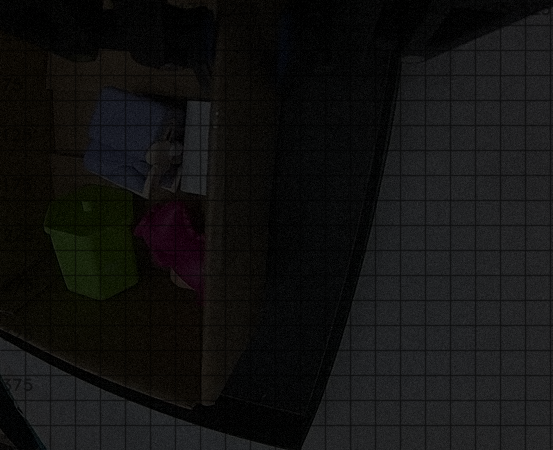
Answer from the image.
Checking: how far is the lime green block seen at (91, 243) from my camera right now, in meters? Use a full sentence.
Seen from the camera, the lime green block seen at (91, 243) lies at a depth of 0.205 m.
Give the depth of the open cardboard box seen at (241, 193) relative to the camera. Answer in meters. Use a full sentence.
Looking through the camera, the open cardboard box seen at (241, 193) is about 0.148 m away.
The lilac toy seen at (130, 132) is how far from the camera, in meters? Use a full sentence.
From the lens, the lilac toy seen at (130, 132) is about 0.184 m away.
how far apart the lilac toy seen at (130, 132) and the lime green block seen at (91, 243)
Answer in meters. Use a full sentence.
The lilac toy seen at (130, 132) and the lime green block seen at (91, 243) are 0.065 m apart.
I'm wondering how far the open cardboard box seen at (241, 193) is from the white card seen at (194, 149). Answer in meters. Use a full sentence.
The actual distance between the white card seen at (194, 149) and the open cardboard box seen at (241, 193) is close to 0.059 m.
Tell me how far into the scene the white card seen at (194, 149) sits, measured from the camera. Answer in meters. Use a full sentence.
Along the camera's viewing axis, the white card seen at (194, 149) is 0.194 m out.
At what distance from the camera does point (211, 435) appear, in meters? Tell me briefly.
From the lens, point (211, 435) is about 0.329 m away.
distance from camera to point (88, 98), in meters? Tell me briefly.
Measured from the camera, point (88, 98) is 0.223 m away.
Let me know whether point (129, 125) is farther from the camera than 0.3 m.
no
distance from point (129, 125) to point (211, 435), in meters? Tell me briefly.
The 3D distance between point (129, 125) and point (211, 435) comes to 0.275 m.
